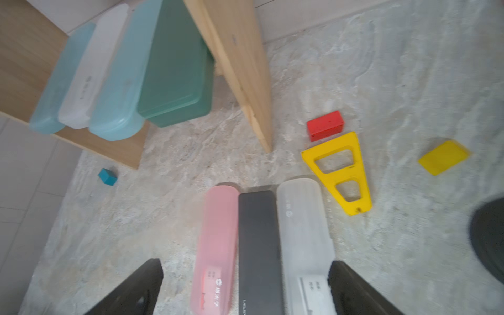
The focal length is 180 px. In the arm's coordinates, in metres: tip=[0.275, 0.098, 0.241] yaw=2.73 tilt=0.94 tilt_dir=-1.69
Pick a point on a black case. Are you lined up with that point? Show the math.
Black case: pixel (261, 289)
Spot straight below the gripper: (295, 258)
Error right in the picture: about -0.056 m
Error up in the picture: about -0.042 m
Picture right, in the arm's axes = (cos(yaw), sin(yaw)) = (cos(2.73), sin(2.73)) = (-0.916, 0.400)
Picture up, in the arm's axes = (-sin(yaw), cos(yaw)) = (-0.400, -0.916)
Move = error right * picture right + error up * picture up = -0.056 * (-0.916, 0.400) + (-0.042) * (-0.400, -0.916) = (0.068, 0.016) m
New position = tip + move = (0.275, 0.098) + (0.068, 0.016) = (0.343, 0.114) m
Distance to move = sqrt(0.068^2 + 0.016^2) = 0.070 m
Lined up (within 0.02 m)? 0.070 >= 0.02, so no
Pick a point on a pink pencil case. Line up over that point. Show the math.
Pink pencil case: pixel (214, 269)
Spot straight below the gripper: (295, 258)
Error right in the picture: about -0.148 m
Error up in the picture: about -0.020 m
Picture right, in the arm's axes = (cos(yaw), sin(yaw)) = (cos(2.73), sin(2.73)) = (-0.916, 0.400)
Picture up, in the arm's axes = (-sin(yaw), cos(yaw)) = (-0.400, -0.916)
Move = error right * picture right + error up * picture up = -0.148 * (-0.916, 0.400) + (-0.020) * (-0.400, -0.916) = (0.144, -0.041) m
New position = tip + move = (0.275, 0.098) + (0.144, -0.041) = (0.419, 0.057) m
Distance to move = sqrt(0.144^2 + (-0.041)^2) = 0.150 m
Lined up to begin with (within 0.02 m)? 0.150 >= 0.02, so no
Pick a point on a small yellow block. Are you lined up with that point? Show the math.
Small yellow block: pixel (450, 153)
Spot straight below the gripper: (295, 258)
Error right in the picture: about 0.227 m
Error up in the picture: about 0.128 m
Picture right, in the arm's axes = (cos(yaw), sin(yaw)) = (cos(2.73), sin(2.73)) = (-0.916, 0.400)
Picture up, in the arm's axes = (-sin(yaw), cos(yaw)) = (-0.400, -0.916)
Move = error right * picture right + error up * picture up = 0.227 * (-0.916, 0.400) + 0.128 * (-0.400, -0.916) = (-0.259, -0.026) m
New position = tip + move = (0.275, 0.098) + (-0.259, -0.026) = (0.016, 0.072) m
Distance to move = sqrt((-0.259)^2 + (-0.026)^2) = 0.260 m
Lined up (within 0.02 m)? 0.260 >= 0.02, so no
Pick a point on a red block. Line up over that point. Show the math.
Red block: pixel (324, 126)
Spot straight below the gripper: (295, 258)
Error right in the picture: about 0.076 m
Error up in the picture: about 0.203 m
Picture right, in the arm's axes = (cos(yaw), sin(yaw)) = (cos(2.73), sin(2.73)) = (-0.916, 0.400)
Picture up, in the arm's axes = (-sin(yaw), cos(yaw)) = (-0.400, -0.916)
Move = error right * picture right + error up * picture up = 0.076 * (-0.916, 0.400) + 0.203 * (-0.400, -0.916) = (-0.151, -0.156) m
New position = tip + move = (0.275, 0.098) + (-0.151, -0.156) = (0.124, -0.058) m
Distance to move = sqrt((-0.151)^2 + (-0.156)^2) = 0.217 m
Lined up to begin with (within 0.02 m)? 0.217 >= 0.02, so no
